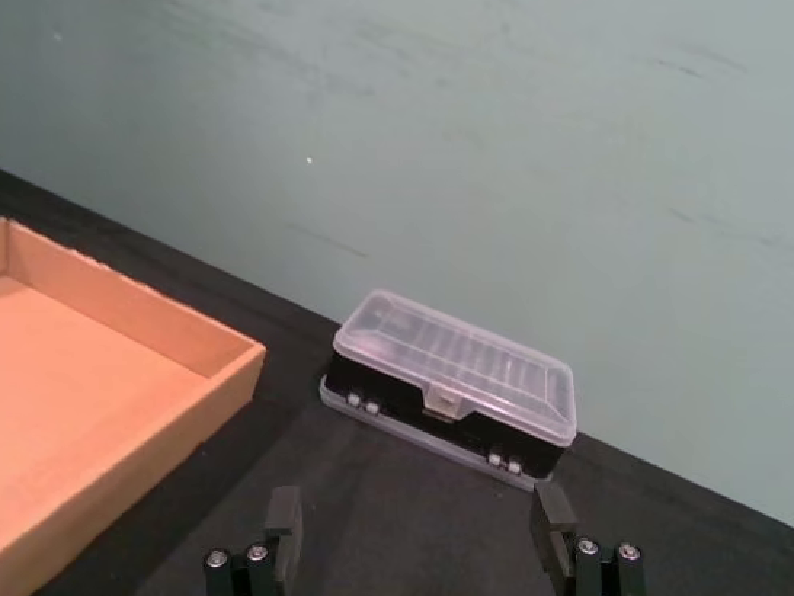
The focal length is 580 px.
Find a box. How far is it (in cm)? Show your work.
Location: (444, 384)
Opposite edges: (335, 339), (574, 438)
Span in pixels = √((574 - 335)² + (438 - 339)²) = 259 px
Physical span ≈ 15.2 cm
Distance from the camera = focal length × physical span / span in pixels = 580 × 15.2 / 259 = 34.0 cm
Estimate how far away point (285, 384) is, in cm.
37.6
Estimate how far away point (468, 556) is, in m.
0.295
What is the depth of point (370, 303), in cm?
40.4
